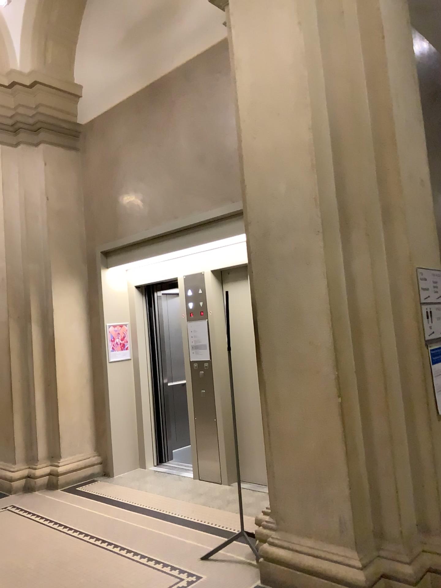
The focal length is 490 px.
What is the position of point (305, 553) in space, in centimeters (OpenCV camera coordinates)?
(49, 151, 278)

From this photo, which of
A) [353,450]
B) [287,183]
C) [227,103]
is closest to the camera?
[353,450]

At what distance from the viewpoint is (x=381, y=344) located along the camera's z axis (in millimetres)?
2840

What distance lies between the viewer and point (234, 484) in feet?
15.9

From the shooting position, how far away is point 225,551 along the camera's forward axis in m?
3.43

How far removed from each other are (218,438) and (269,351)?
2.19m

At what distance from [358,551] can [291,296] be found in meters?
1.45

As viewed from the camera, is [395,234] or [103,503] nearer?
[395,234]

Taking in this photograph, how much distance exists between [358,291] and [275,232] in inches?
24.3

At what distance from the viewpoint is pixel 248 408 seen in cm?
480

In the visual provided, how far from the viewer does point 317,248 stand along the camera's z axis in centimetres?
285

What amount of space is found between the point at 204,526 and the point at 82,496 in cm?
161

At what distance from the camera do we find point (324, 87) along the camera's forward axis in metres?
2.96

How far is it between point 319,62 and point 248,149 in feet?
2.17

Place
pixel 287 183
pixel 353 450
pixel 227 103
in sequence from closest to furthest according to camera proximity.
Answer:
pixel 353 450, pixel 287 183, pixel 227 103

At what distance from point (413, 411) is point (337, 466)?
0.56 meters

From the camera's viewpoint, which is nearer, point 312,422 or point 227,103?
point 312,422

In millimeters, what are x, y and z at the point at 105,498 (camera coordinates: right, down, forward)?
(-1105, 2045, 4742)

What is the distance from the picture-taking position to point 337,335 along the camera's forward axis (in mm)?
2795

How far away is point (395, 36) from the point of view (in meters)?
3.05

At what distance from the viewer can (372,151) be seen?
116 inches

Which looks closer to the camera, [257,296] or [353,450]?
[353,450]

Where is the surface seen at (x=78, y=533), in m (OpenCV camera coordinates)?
(-1.13, 1.96, 3.92)
